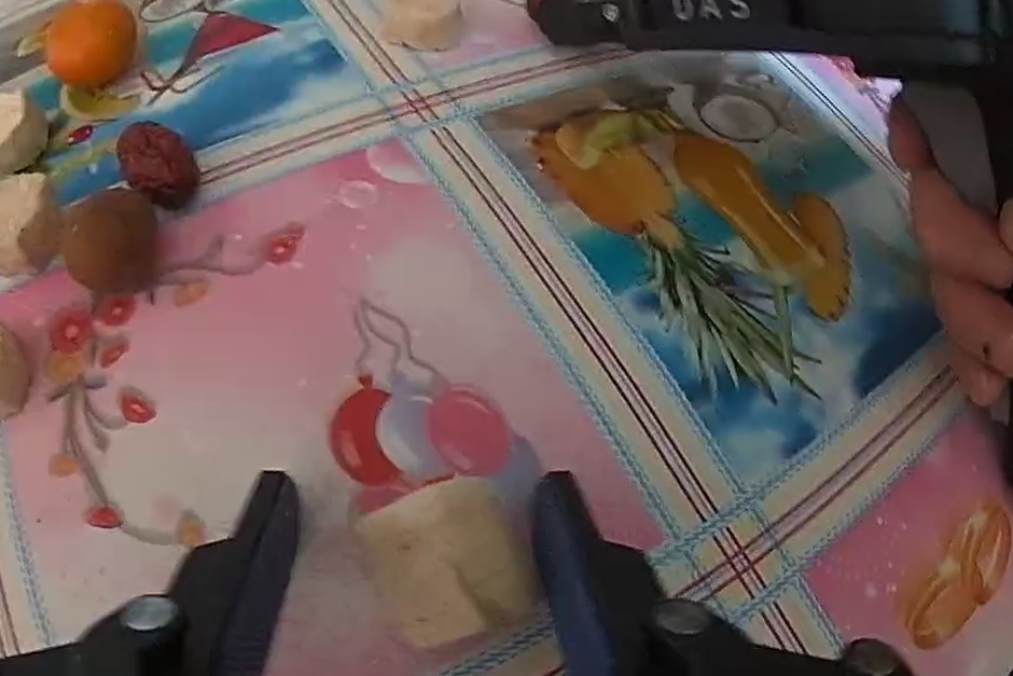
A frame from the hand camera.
**Question:** The brown round fruit located at [113, 257] or the pale banana chunk located at [447, 564], farther from camera?
**Answer:** The brown round fruit

**Question:** How wide should I open the fingers to get around the pale banana chunk located at [447, 564]?
**Answer:** 2.6 cm

